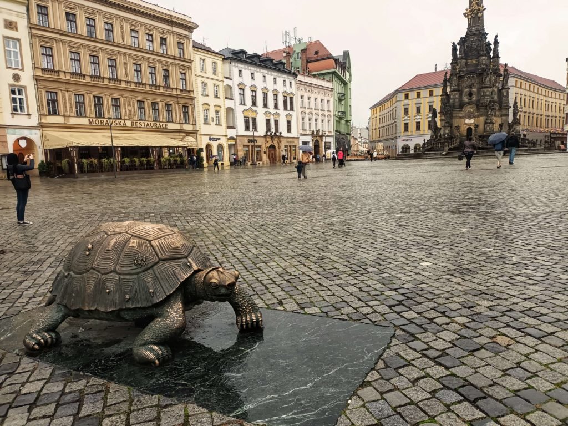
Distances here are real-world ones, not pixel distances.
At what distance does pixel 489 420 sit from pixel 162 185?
752 inches

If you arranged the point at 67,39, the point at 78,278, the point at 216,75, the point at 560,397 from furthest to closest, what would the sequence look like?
the point at 216,75 → the point at 67,39 → the point at 78,278 → the point at 560,397

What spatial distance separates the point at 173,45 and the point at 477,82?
3322cm

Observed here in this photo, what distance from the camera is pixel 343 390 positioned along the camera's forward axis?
7.50 ft

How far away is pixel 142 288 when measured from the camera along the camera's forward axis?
2732 millimetres

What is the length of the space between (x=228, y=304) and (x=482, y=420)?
2.25m

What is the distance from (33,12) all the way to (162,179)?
1927 cm

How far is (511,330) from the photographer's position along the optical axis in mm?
2990

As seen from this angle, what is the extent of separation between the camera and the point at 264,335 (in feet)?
9.87

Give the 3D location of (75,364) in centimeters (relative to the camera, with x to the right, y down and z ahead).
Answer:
(-141, 102, 266)

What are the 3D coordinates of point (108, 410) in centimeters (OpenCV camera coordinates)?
(-97, 109, 217)

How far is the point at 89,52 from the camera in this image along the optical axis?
114ft

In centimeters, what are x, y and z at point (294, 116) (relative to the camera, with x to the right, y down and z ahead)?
(164, -1539, 6272)

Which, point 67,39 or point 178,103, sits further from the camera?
point 178,103

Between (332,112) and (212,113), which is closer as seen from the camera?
(212,113)

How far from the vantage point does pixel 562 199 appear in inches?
371

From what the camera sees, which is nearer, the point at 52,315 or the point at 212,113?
the point at 52,315

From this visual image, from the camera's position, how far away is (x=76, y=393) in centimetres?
234

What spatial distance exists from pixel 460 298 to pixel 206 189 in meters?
14.0

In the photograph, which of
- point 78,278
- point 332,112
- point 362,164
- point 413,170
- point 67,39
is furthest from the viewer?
point 332,112

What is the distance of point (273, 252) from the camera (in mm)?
5590

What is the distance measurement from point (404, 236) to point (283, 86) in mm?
57024

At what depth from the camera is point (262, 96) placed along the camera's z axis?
55.8 meters
